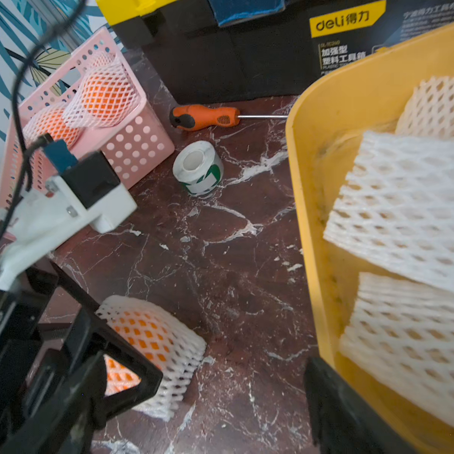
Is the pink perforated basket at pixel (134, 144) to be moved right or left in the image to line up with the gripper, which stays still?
Right

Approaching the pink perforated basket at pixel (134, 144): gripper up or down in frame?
Up

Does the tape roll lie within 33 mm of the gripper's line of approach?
Yep

